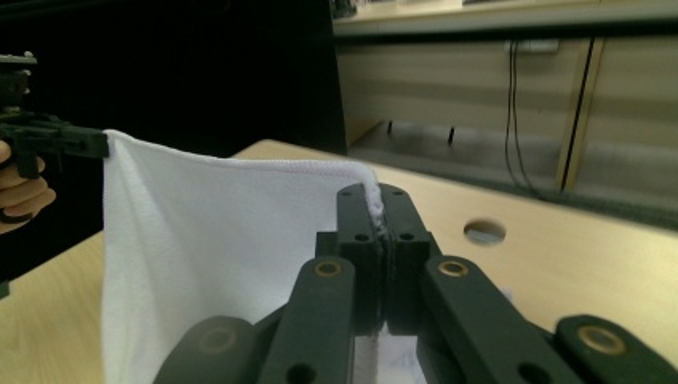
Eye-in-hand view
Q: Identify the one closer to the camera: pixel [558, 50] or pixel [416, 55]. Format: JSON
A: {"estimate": "pixel [558, 50]"}
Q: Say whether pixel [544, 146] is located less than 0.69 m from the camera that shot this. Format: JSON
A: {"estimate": false}
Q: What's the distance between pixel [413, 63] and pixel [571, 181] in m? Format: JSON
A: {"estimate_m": 0.85}
